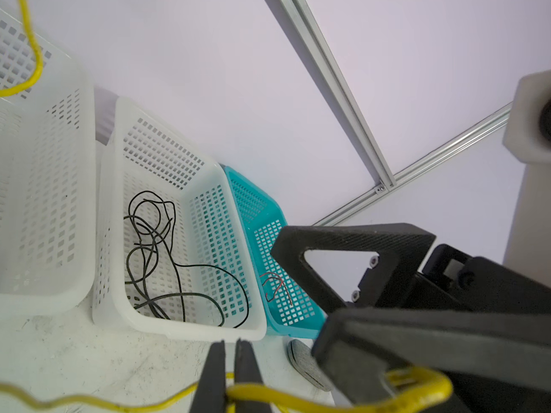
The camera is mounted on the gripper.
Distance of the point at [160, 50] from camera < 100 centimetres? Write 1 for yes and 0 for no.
1
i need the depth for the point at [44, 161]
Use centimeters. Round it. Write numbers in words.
Thirty-one centimetres.
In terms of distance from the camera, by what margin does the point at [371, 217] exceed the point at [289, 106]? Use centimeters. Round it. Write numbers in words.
Thirty-four centimetres.
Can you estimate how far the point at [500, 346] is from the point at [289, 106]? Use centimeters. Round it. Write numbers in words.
Fifty-seven centimetres.
